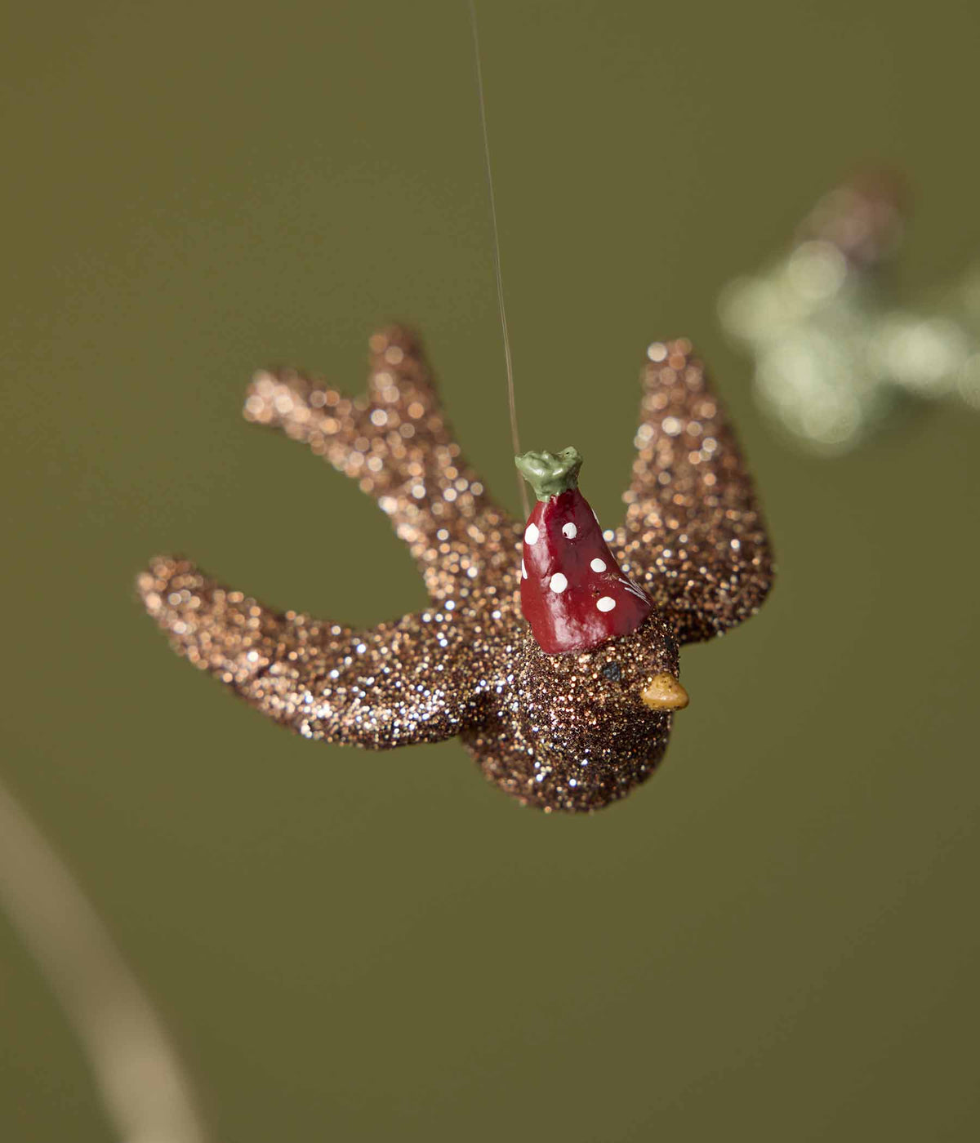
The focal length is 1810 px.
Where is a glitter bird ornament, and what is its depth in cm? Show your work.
Pixel: (472, 566)
Edge pixels: (152, 616), (770, 566)
Span in the image = √((770 − 152)² + (616 − 566)²) = 620 px
Real span ≈ 7.2 cm
Distance = focal length × real span ÷ span in the image = 1810 × 7.2 ÷ 620 = 21.0 cm
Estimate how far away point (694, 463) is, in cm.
22.0
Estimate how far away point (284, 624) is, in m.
0.21
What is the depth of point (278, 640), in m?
0.21
